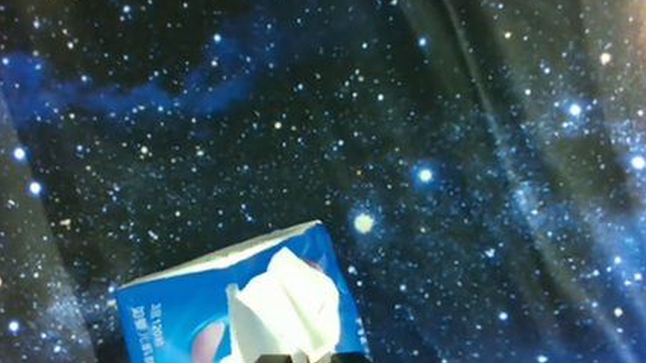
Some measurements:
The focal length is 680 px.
<question>How far does the camera sit from the spot at pixel (x=367, y=9)?</question>
<answer>13.2 inches</answer>
<question>From where this photo was taken, how far away is the spot at pixel (x=478, y=290)?</question>
<answer>13.0 inches</answer>
<question>The spot at pixel (x=473, y=64) — depth?</question>
<answer>13.2 inches</answer>
<question>how far away is the spot at pixel (x=9, y=249) from the camera in this shot</question>
<answer>12.9 inches</answer>
<question>How far is it from the spot at pixel (x=473, y=64) over to the spot at pixel (x=478, y=290)?</question>
<answer>4.3 inches</answer>
<question>How far off is the spot at pixel (x=531, y=222) from whoever took this picture?</question>
<answer>13.1 inches</answer>
<question>What distance is the spot at pixel (x=301, y=152) from the camera at?</question>
<answer>13.1 inches</answer>
